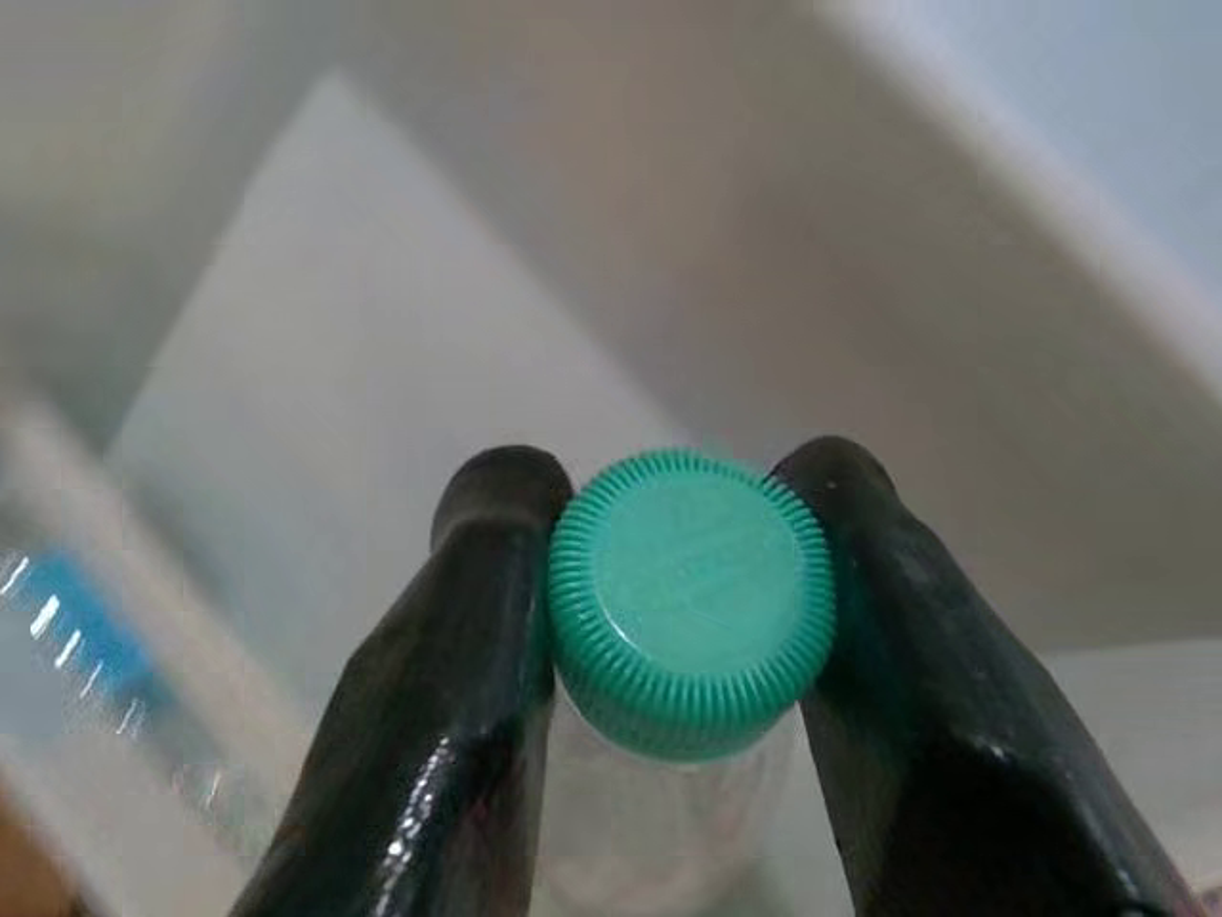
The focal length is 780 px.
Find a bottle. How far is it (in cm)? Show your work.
Location: (692, 602)
Endpoints: (563, 681), (807, 688)
Size in the image = sqrt((807 - 563)**2 + (688 - 681)**2) = 244 px
Real size ~ 2.3 cm
Distance = focal length * real size / size in the image = 780 * 2.3 / 244 = 7.4 cm
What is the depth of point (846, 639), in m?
0.073
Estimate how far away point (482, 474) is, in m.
0.086
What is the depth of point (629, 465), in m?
0.083
